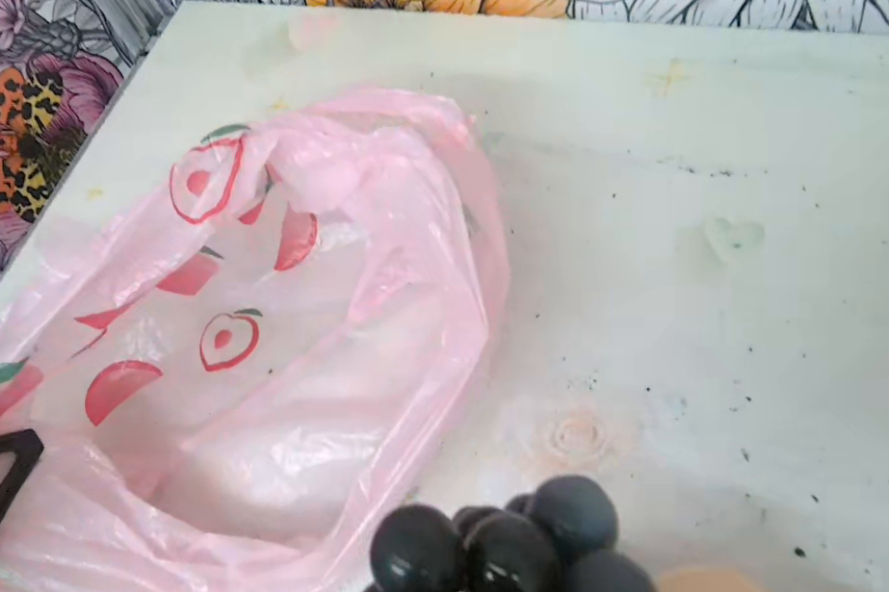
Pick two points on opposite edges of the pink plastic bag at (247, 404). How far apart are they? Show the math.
True size: about 22.6 cm
Edge pixels: (135, 206), (343, 574)
Size in pixels = sqrt((343 - 135)^2 + (574 - 206)^2) = 423 px
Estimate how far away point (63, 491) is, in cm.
38.7
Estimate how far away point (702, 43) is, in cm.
48.1
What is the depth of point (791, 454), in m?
0.347
